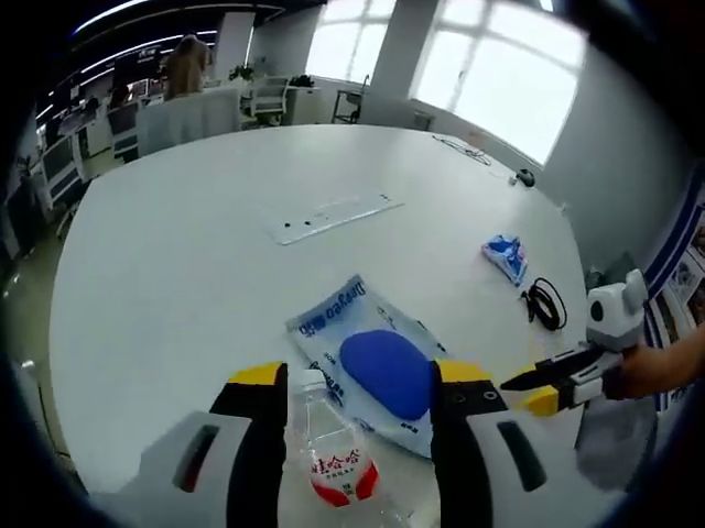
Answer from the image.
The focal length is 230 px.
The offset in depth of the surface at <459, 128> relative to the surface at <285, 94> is -32.1 centimeters.
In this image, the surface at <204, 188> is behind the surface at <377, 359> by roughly 15.5 centimeters.
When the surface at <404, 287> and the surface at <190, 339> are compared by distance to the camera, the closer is the surface at <190, 339>.
